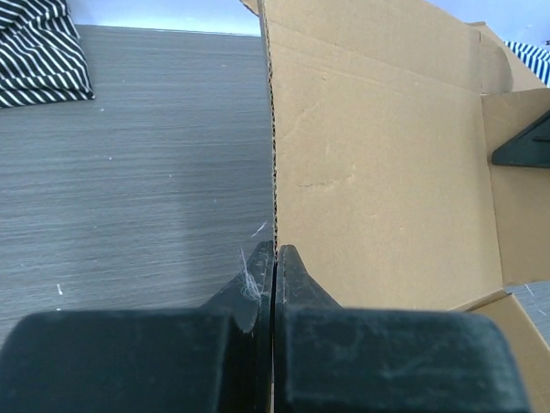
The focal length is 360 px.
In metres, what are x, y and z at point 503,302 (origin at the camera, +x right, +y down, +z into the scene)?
(0.198, 0.083, 0.304)

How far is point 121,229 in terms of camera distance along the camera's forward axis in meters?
0.339

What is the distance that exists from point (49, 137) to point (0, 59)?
0.101m

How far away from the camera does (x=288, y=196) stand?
0.179 meters

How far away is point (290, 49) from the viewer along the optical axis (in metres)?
0.190

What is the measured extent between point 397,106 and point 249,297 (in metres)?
0.204

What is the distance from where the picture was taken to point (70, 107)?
402 millimetres

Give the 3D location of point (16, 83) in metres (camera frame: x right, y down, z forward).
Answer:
(-0.276, -0.131, 0.380)

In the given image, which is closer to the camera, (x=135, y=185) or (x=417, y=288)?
(x=417, y=288)

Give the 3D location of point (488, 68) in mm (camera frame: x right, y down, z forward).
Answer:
(198, -128, 329)

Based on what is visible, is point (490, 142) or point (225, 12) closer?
point (490, 142)

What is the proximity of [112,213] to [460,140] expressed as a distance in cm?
32.1

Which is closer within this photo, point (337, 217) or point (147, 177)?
point (337, 217)

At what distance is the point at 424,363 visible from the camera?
31 millimetres

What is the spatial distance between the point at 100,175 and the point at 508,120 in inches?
15.26

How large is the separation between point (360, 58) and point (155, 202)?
23.8 cm

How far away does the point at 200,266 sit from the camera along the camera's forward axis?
1.100 ft

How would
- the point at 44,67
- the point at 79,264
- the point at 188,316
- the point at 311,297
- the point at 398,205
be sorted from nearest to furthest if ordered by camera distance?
the point at 188,316 < the point at 311,297 < the point at 398,205 < the point at 79,264 < the point at 44,67

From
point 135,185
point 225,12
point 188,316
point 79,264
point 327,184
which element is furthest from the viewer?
point 225,12

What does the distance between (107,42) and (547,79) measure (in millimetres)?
717

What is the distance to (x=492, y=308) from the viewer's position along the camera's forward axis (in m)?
0.301

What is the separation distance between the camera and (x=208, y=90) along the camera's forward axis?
1.512 feet

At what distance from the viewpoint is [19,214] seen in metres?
0.326
